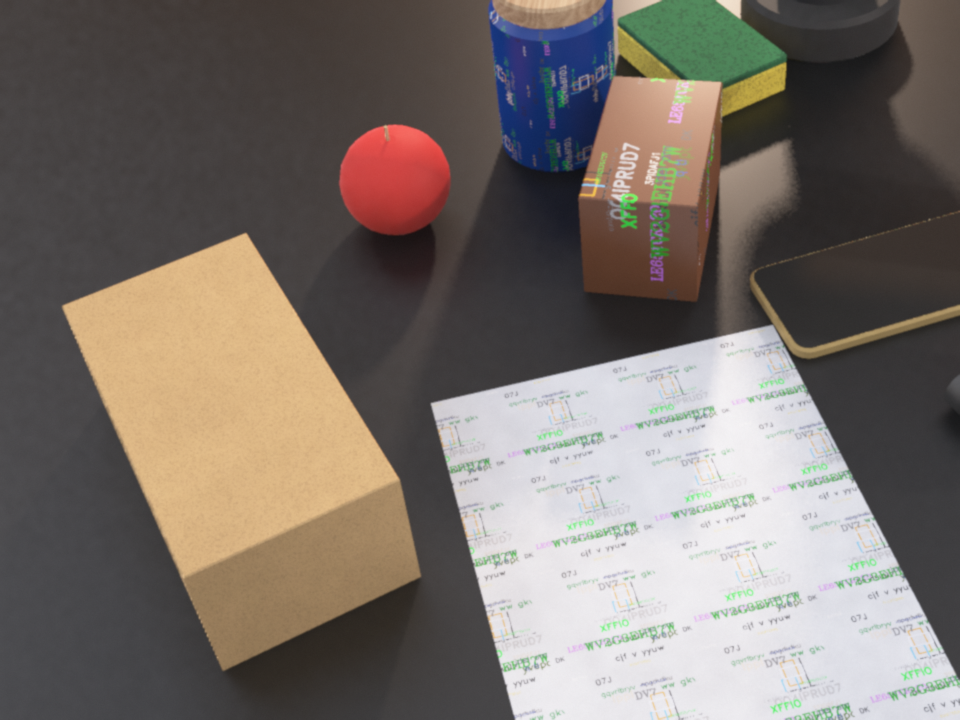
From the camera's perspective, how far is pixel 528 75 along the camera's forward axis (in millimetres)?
917

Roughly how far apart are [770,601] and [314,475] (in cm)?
23.9

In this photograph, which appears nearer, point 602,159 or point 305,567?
point 305,567

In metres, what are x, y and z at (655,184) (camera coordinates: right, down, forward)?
(0.103, -0.103, 0.841)

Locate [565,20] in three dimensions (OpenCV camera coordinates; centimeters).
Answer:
(5.3, -21.0, 88.8)

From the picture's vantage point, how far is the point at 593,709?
27.38 inches

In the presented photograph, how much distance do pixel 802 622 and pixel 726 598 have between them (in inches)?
1.55

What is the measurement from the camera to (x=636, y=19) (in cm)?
104.1

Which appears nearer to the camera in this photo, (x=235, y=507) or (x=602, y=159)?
(x=235, y=507)

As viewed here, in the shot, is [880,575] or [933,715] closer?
[933,715]

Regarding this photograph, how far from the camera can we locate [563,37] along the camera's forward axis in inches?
35.18

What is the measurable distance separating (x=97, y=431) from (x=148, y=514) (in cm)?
7.7

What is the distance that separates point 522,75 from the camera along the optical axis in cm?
92.0

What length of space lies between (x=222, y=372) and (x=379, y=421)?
113mm

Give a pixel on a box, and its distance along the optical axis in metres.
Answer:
[651, 188], 0.839 metres

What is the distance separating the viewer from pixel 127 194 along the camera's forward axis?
1.007 m

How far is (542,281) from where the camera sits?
0.905 metres

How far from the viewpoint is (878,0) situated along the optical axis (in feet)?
3.344
